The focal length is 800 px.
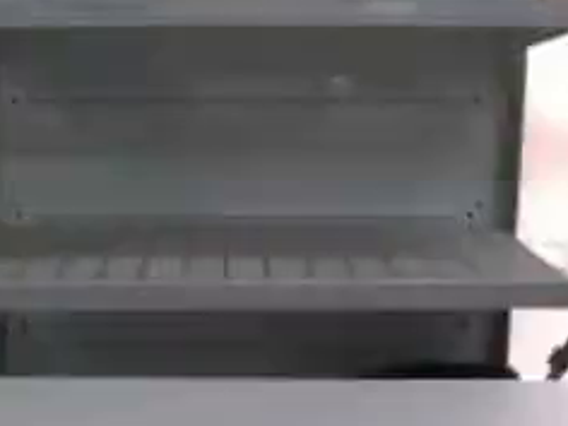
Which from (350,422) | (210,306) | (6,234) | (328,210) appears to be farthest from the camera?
(328,210)

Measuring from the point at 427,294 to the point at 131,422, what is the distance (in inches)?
24.96

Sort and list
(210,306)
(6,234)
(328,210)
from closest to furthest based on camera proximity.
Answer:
(210,306) → (6,234) → (328,210)

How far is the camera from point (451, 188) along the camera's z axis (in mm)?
1414

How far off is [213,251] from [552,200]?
0.642 meters

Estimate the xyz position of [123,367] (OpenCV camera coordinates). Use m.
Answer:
(-0.285, 0.273, 1.377)

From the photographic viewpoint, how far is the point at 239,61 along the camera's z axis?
1351 millimetres

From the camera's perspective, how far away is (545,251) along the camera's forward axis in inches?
57.19

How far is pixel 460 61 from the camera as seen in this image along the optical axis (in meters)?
1.384

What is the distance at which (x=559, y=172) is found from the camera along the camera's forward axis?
1.451 metres

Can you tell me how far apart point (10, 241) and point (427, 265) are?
64.9 cm

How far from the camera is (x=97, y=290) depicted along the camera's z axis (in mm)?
1034

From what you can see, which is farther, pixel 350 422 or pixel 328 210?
pixel 328 210

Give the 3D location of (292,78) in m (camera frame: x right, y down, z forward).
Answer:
(0.011, -0.223, 1.363)

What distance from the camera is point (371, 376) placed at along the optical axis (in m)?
1.373

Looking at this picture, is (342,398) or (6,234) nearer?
(342,398)

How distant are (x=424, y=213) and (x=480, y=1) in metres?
0.493

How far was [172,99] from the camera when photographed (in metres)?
1.352

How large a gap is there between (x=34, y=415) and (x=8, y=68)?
0.945m

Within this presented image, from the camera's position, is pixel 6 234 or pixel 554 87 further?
pixel 554 87

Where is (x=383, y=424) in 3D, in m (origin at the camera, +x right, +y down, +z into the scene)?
(0.064, 0.138, 0.514)

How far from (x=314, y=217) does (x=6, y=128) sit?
55.0 centimetres

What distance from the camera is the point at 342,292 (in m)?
1.059
